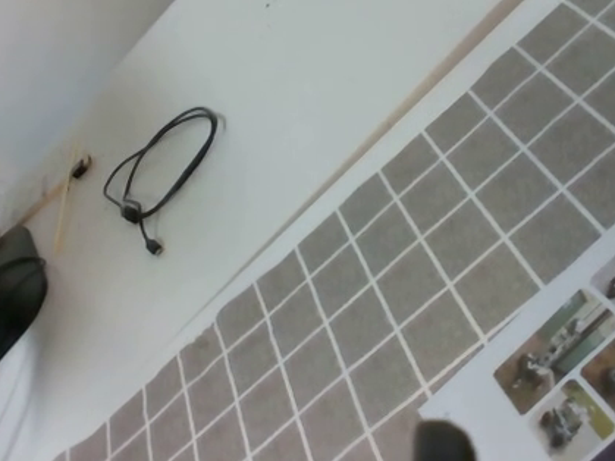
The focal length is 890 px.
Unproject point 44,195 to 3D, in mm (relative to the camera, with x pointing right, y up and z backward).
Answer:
(-308, 40, -1052)

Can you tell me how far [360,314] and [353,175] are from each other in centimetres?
13.0

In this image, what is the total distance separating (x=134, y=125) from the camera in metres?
0.983

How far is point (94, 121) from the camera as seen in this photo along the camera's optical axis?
1.085 meters

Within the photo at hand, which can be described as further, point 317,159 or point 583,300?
point 317,159

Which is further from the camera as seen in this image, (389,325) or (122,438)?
(122,438)

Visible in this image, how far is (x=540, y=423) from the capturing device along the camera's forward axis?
1.249 feet

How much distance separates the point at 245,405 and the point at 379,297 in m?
0.111

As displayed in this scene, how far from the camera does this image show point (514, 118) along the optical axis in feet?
1.734

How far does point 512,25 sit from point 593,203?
183 millimetres

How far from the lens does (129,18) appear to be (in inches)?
45.17

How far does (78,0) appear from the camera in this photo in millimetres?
1116

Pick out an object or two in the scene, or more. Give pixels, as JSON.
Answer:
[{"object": "black cable", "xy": [168, 171]}]

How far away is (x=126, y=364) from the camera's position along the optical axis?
0.690m

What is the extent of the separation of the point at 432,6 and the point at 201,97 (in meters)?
0.295

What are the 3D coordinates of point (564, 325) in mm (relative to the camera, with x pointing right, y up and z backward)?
(117, -43, -405)

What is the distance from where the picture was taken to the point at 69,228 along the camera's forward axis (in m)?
0.942

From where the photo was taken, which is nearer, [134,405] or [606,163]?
[606,163]
